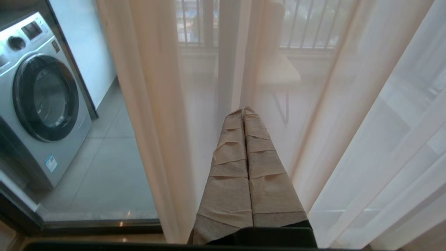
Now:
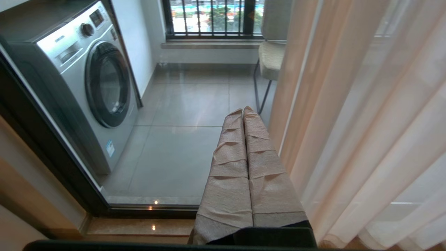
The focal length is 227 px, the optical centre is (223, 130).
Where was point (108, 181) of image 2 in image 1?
[50, 197]
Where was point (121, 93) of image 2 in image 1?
[67, 106]
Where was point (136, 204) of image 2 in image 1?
[77, 220]
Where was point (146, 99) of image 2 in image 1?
[102, 110]
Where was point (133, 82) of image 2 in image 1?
[85, 93]
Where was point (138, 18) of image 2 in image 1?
[92, 29]
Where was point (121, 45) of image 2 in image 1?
[67, 56]
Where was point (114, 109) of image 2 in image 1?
[57, 123]
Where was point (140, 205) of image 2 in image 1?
[82, 222]
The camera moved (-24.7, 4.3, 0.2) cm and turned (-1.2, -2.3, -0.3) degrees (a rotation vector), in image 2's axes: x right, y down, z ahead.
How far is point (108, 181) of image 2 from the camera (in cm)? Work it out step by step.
In image 1: (50, 197)
Lens distortion: small
Without the rotation = (50, 197) rotated by (1.2, 2.3, 0.3) degrees = (65, 189)
Disparity in x = 65 - 108 = -43 px
Pixels from centre = 65 - 223 = -158 px
Depth = (focal length · move right - pixels from centre · move ahead) / disparity = (227 · (-24.7) - (-158) · 0.2) / (-43) = (-5606.9 - (-31.6)) / (-43) = -5575.3 / (-43) = 129.7 cm
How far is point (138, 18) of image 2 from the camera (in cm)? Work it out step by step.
In image 1: (92, 29)
Lens distortion: small
Without the rotation = (92, 29) rotated by (1.2, 2.3, 0.3) degrees = (103, 25)
Disparity in x = 103 - 138 = -35 px
Pixels from centre = 103 - 223 = -120 px
Depth = (focal length · move right - pixels from centre · move ahead) / disparity = (227 · (-24.7) - (-120) · 0.2) / (-35) = (-5606.9 - (-24)) / (-35) = -5582.9 / (-35) = 159.5 cm
